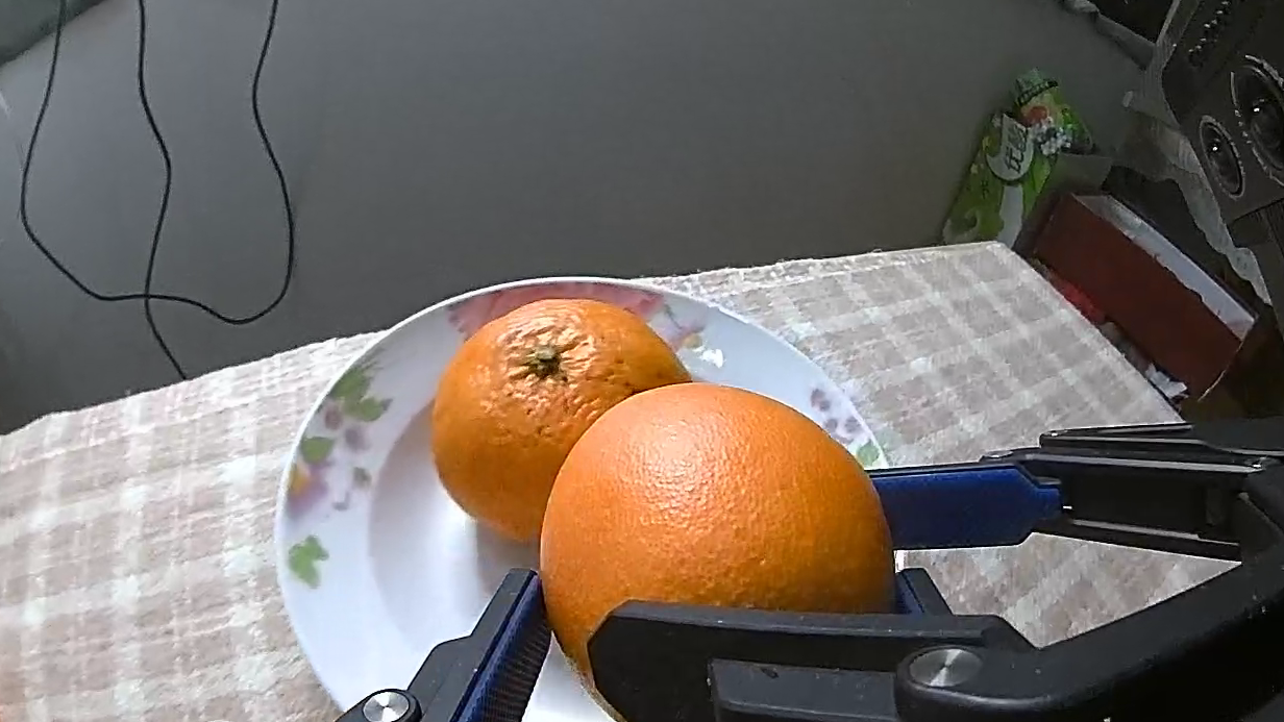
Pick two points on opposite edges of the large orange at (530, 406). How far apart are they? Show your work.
True span ≈ 6.9 cm
Edges: (448, 491), (626, 310)
Apparent span = √((626 - 448)² + (491 - 310)²) = 254 px
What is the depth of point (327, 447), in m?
0.162
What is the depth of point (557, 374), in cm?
15.6
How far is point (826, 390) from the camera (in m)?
0.217
